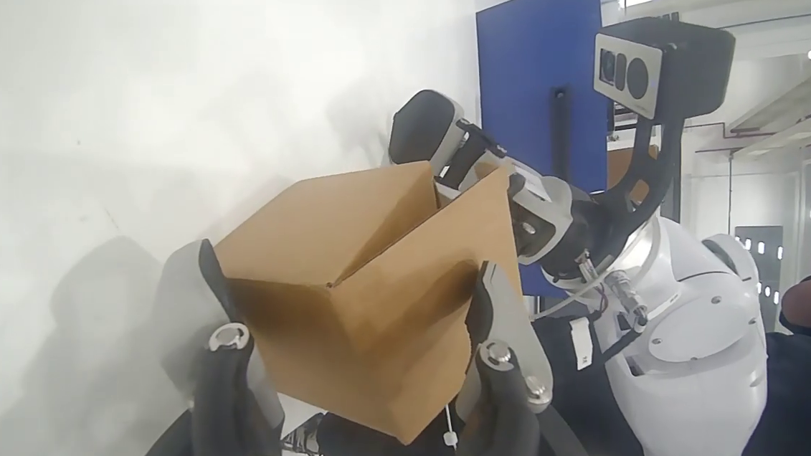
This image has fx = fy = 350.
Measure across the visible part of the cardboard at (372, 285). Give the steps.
Actual size ≈ 11.3 cm
Opposite edges: (356, 172), (394, 436)
Size in pixels = sqrt((394 - 356)^2 + (436 - 172)^2) = 267 px
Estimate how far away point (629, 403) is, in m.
0.276
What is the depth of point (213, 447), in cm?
6.6
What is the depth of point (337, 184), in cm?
16.2
